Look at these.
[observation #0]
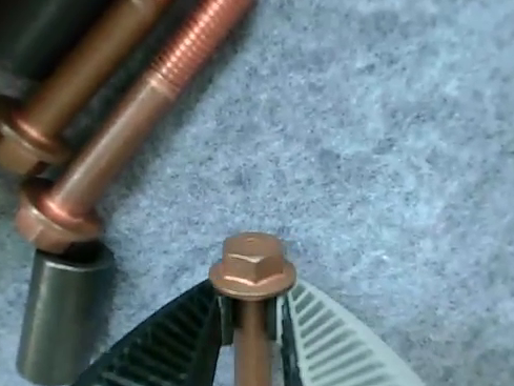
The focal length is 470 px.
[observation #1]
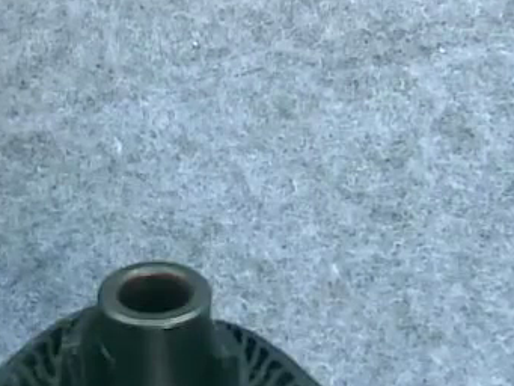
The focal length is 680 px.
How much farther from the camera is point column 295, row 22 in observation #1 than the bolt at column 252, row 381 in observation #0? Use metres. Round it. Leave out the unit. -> 0.07
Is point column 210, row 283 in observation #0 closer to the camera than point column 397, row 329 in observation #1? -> yes
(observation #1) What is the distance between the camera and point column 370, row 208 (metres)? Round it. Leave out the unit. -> 0.18
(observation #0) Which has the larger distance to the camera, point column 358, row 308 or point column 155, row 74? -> point column 358, row 308
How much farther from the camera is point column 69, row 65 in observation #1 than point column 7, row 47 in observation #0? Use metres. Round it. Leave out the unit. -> 0.10
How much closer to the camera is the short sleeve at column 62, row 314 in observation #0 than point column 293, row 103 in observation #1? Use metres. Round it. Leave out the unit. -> 0.08
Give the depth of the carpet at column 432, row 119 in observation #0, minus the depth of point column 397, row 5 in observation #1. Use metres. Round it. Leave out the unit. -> -0.08
